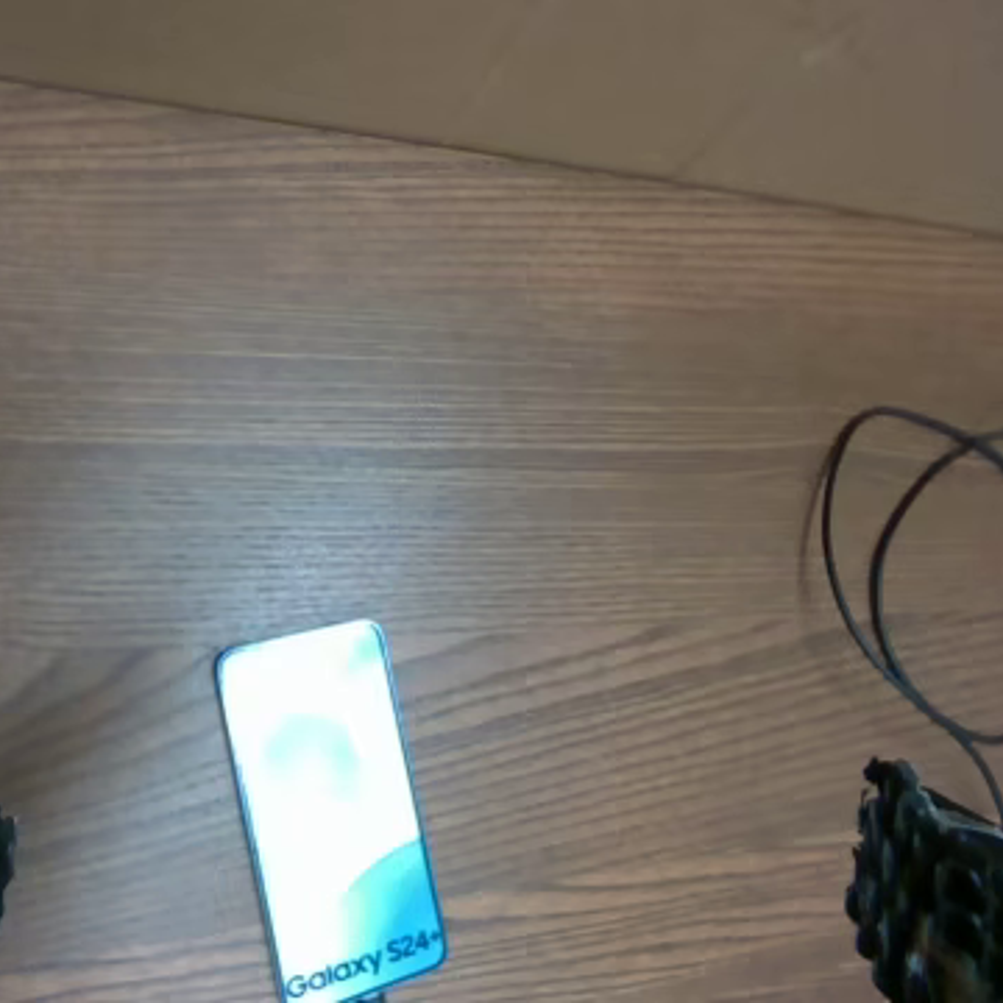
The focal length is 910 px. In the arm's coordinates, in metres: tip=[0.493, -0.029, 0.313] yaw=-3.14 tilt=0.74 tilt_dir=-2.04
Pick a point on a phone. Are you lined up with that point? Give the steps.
Phone: at (321, 767)
Where the gripper would land, going straight down: (151, 708)
Error right in the picture ≈ 0.072 m
Error up in the picture ≈ -0.025 m
Picture right, in the arm's axes = (cos(yaw), sin(yaw)) = (cos(-3.14), sin(-3.14)) = (-1.000, -0.002)
Picture up, in the arm's axes = (-sin(yaw), cos(yaw)) = (0.002, -1.000)
Move = error right · picture right + error up · picture up = 0.072 · (-1.000, -0.002) + (-0.025) · (0.002, -1.000) = (-0.072, 0.025) m
Goal = tip + move = (0.493, -0.029) + (-0.072, 0.025) = (0.421, -0.004) m
Length of the move = √((-0.072)² + 0.025²) = 0.076 m
Lined up (within 0.02 m)? 0.076 ≥ 0.02, so no
